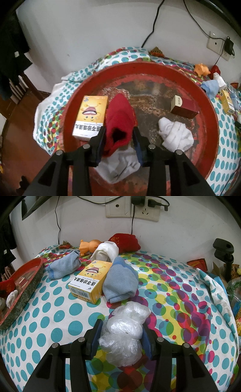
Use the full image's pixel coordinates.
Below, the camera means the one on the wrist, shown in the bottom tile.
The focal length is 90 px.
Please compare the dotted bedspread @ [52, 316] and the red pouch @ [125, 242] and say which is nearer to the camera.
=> That's the dotted bedspread.
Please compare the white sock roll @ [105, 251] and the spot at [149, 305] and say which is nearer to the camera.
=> That's the spot at [149, 305].
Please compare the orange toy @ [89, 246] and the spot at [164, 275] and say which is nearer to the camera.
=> That's the spot at [164, 275].
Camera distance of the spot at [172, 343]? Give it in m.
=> Roughly 0.071 m.
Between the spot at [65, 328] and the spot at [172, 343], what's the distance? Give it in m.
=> About 0.143 m apart.
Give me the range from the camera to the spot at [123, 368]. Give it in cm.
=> About 8.9 cm from the camera.
